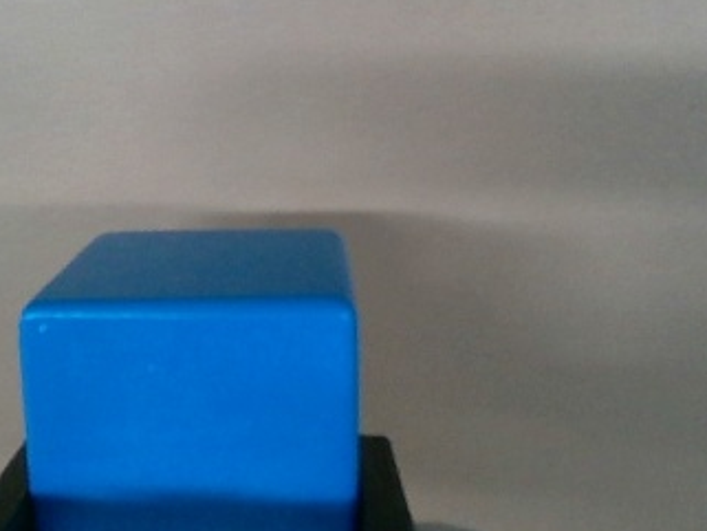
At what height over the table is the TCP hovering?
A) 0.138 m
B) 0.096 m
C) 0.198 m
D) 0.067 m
D
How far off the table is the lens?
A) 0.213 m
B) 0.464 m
A
